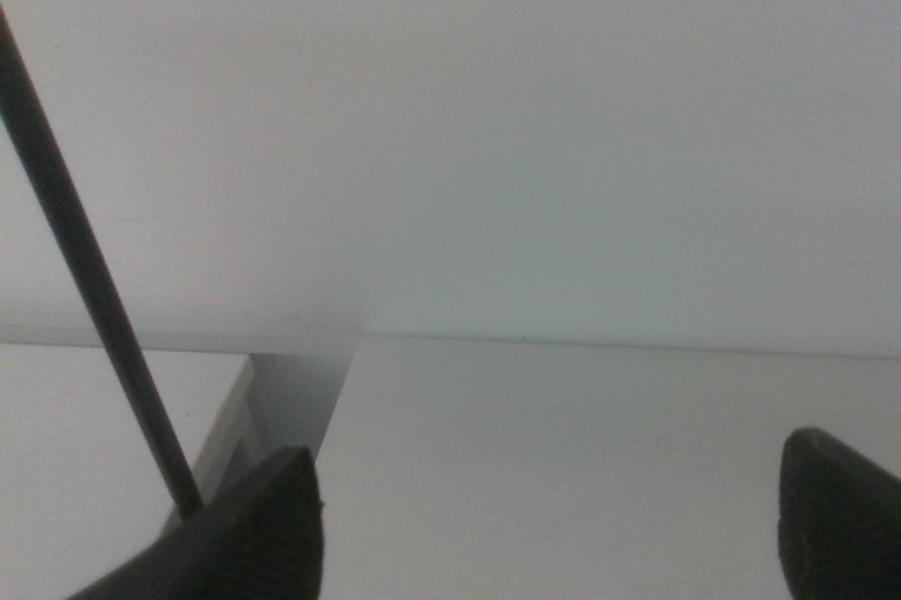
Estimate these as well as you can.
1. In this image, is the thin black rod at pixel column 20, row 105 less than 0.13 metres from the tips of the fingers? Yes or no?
No.
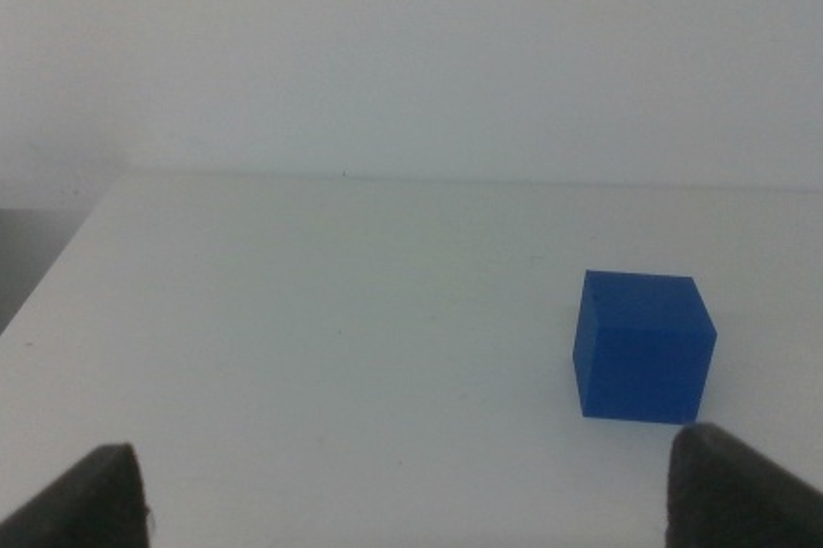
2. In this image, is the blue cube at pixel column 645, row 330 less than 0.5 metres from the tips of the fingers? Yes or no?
Yes.
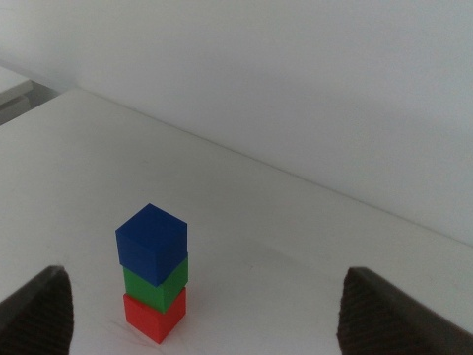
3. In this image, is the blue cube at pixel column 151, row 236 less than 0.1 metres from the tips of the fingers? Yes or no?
No.
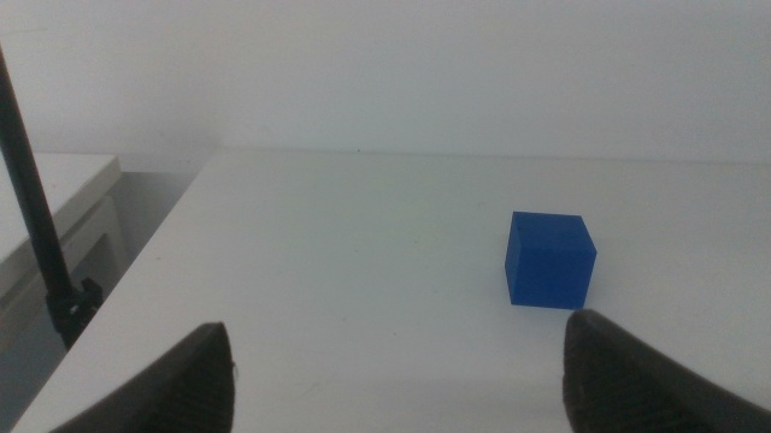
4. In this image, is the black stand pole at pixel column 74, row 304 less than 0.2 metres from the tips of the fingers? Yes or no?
No.
